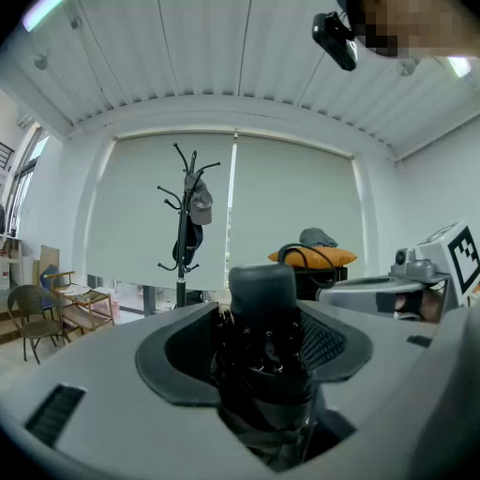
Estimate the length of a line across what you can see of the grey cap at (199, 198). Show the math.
Real span: about 27.8 cm
Edge pixels: (194, 173), (204, 224)
Span in the image = sqrt((204 - 194)^2 + (224 - 173)^2) = 52 px
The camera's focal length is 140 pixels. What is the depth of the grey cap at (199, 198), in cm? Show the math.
Depth = focal length * real span / span in the image = 140 * 27.8 / 52 = 74.8 cm
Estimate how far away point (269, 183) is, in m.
1.497
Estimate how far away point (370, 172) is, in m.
1.598
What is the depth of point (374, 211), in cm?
153.5
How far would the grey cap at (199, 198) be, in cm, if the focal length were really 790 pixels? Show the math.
Depth = focal length * real span / span in the image = 790 * 27.8 / 52 = 422.3 cm
